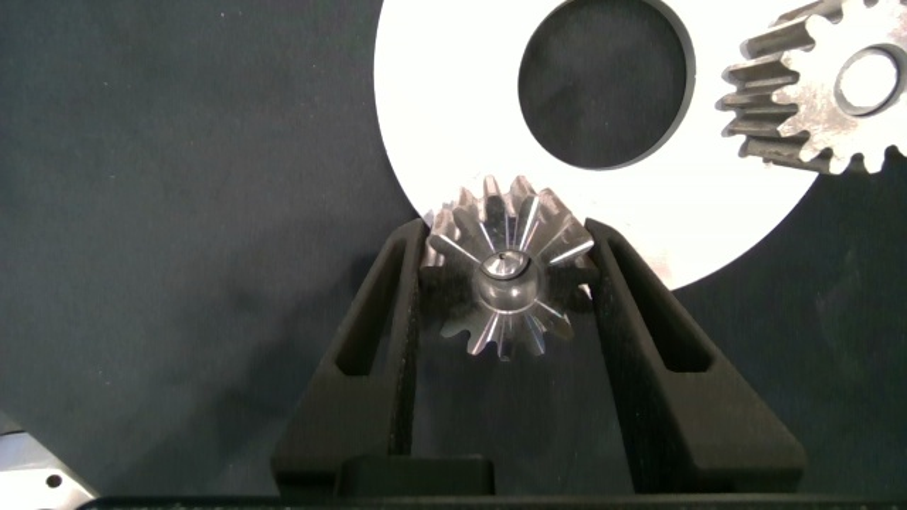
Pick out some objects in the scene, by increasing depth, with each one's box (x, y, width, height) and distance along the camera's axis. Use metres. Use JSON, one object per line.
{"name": "metal spur gear", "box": [424, 177, 170, 183], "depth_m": 0.101}
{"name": "white ring", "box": [374, 0, 441, 289], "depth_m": 0.142}

